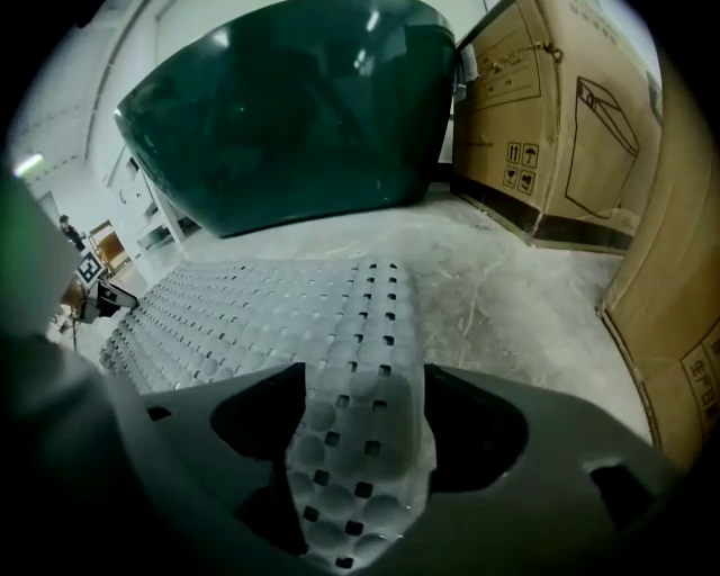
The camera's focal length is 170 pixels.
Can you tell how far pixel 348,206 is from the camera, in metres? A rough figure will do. Looks like 0.43 metres.
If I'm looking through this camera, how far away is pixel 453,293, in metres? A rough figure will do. Roughly 0.19 metres.
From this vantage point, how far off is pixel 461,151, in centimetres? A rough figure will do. Roughly 42 centimetres from the viewpoint.
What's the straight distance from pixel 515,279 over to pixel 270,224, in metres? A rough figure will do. Approximately 0.58 metres.
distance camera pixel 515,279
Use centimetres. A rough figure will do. Around 19 centimetres.
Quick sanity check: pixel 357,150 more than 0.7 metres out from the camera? no
